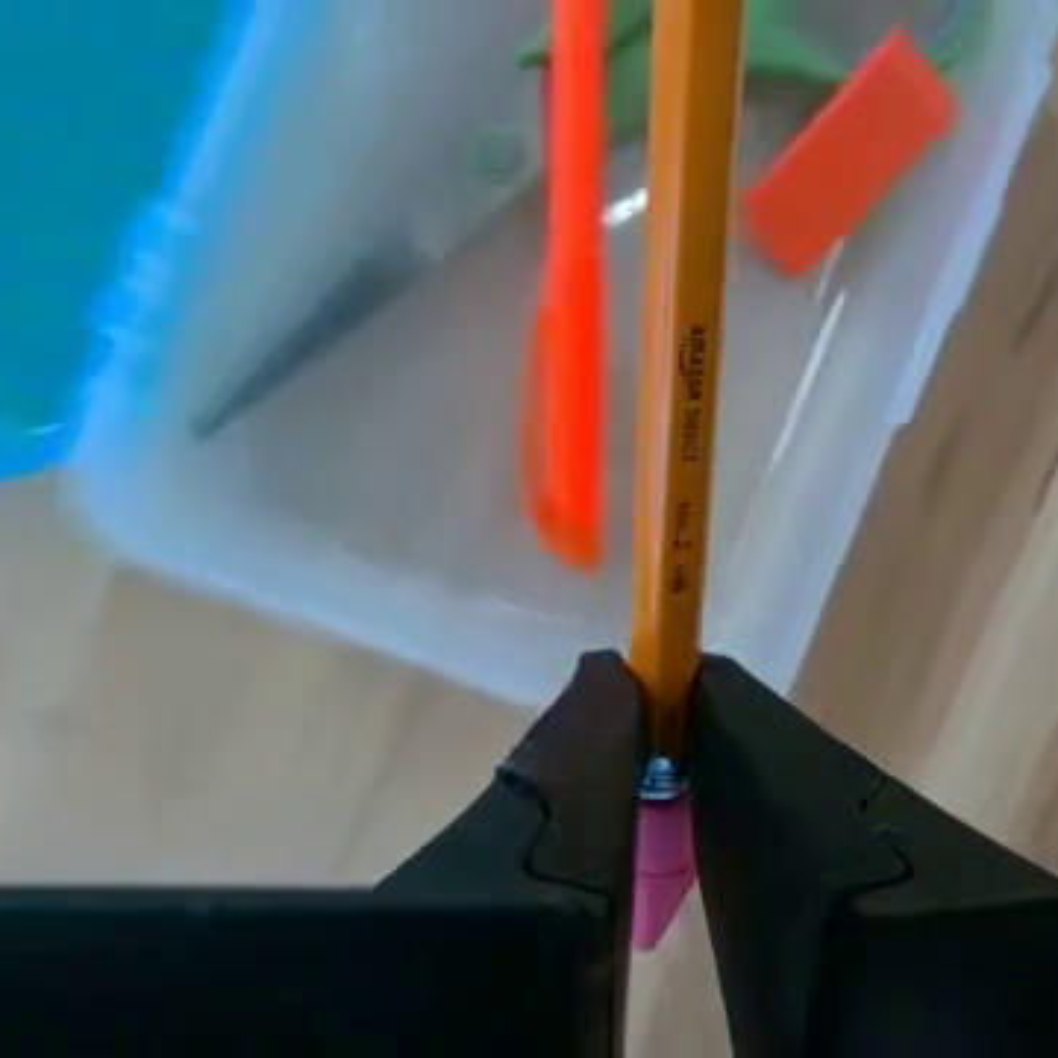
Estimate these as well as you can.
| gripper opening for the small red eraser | 2.1 centimetres |
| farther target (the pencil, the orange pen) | the orange pen |
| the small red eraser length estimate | 4.8 centimetres |
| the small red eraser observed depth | 19.1 centimetres |
